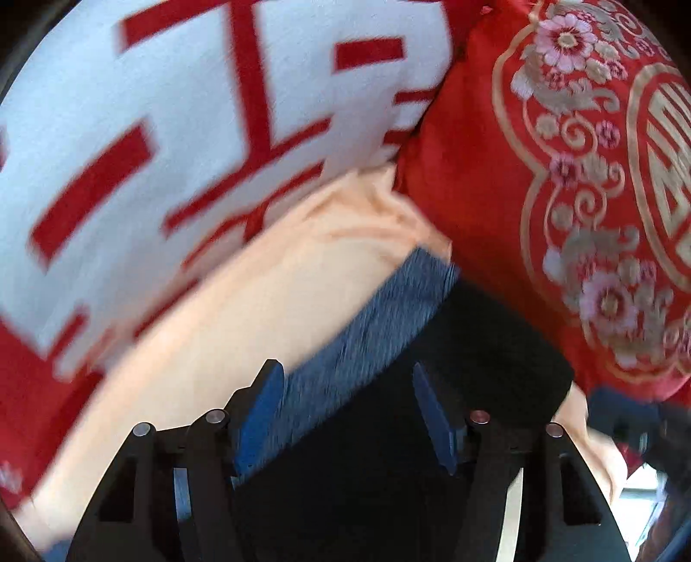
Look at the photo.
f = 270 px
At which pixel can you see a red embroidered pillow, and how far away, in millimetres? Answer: 561,195, 115 millimeters
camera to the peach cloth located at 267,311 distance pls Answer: 170 millimeters
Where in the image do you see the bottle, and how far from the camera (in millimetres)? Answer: no bottle in this image
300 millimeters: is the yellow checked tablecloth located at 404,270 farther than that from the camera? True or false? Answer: not in the image
